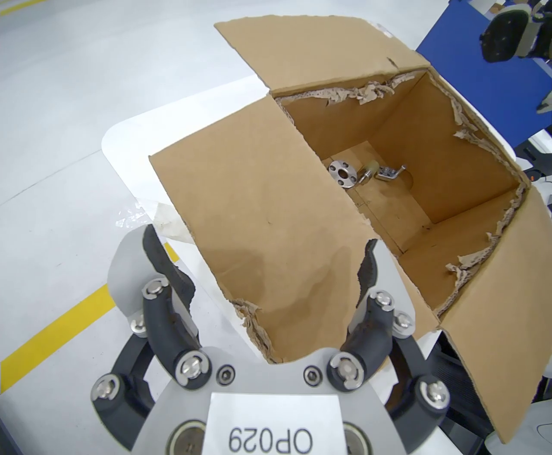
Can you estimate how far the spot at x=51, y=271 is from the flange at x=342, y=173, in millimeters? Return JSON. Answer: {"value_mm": 1107}
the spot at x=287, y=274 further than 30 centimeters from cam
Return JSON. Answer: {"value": false}
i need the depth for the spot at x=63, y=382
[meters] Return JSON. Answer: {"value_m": 0.655}
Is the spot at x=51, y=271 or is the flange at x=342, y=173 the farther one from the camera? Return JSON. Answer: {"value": "spot at x=51, y=271"}
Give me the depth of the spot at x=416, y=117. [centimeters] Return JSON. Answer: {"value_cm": 33.4}
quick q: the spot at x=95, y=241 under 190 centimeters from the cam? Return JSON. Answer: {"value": true}
